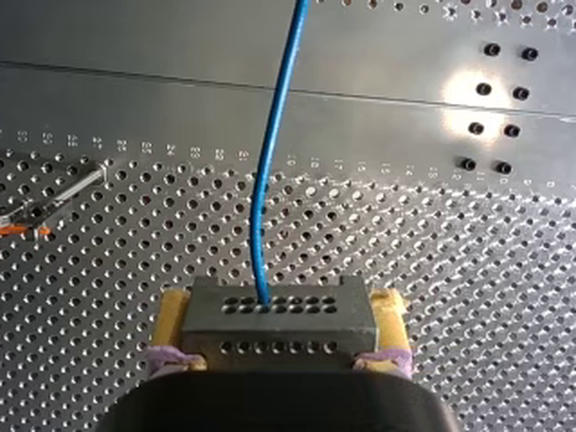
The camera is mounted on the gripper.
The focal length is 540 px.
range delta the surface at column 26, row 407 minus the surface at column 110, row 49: 8.7 centimetres
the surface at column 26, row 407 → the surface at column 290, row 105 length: 37.7 centimetres
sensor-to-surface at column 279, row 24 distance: 42.1 centimetres
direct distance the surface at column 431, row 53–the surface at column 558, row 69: 10.3 centimetres
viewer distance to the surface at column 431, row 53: 43.2 centimetres
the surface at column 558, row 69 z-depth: 43.9 centimetres
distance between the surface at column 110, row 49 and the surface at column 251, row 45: 10.9 centimetres
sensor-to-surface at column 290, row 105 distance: 43.9 centimetres
